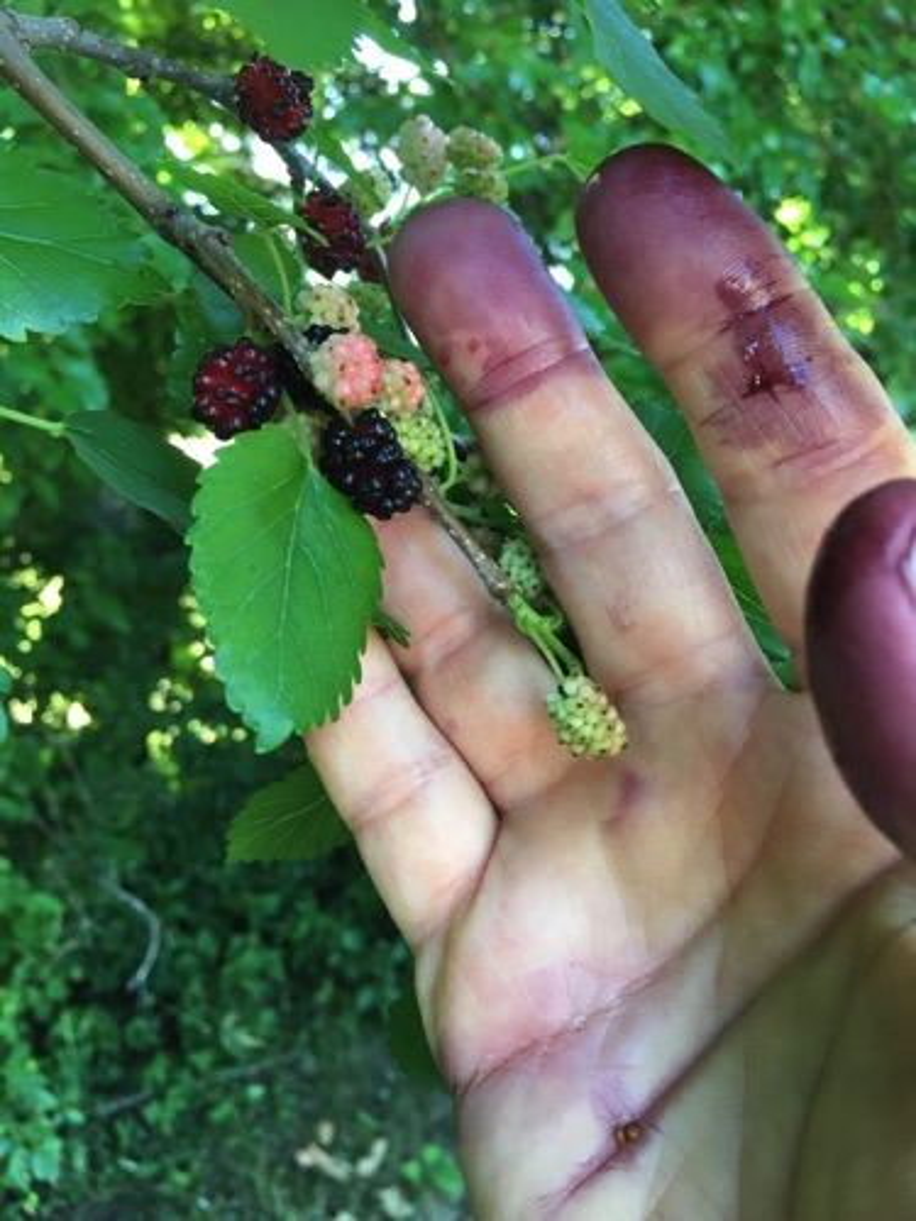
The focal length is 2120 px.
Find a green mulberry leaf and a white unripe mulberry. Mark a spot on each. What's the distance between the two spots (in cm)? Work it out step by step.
Green mulberry leaf: at (282, 584), depth ≈ 30.6 cm
White unripe mulberry: at (585, 719), depth ≈ 31.9 cm
Gap in the image plane ≈ 4.9 cm
Depth gap = 31.9 - 30.6 = 1.3 cm
Total distance = sqrt(gap in the image plane^2 + depth gap^2) = sqrt(4.9^2 + 1.3^2) = 5.1 cm
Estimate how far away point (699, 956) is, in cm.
32.8
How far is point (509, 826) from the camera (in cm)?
35.8
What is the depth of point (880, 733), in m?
0.235
